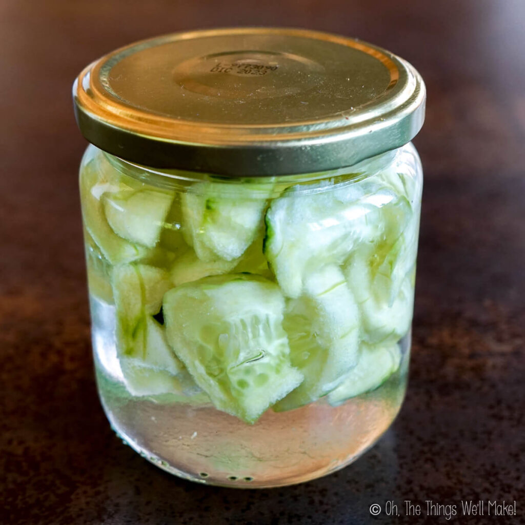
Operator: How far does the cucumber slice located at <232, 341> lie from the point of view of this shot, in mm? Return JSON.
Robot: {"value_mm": 232}
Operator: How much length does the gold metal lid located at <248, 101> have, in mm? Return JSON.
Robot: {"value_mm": 72}
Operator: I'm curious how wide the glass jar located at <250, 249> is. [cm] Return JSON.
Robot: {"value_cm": 6.9}
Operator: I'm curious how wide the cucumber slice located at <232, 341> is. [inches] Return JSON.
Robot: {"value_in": 1.2}
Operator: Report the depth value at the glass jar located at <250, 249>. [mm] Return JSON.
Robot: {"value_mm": 232}
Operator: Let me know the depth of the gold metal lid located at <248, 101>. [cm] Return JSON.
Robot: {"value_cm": 23.5}
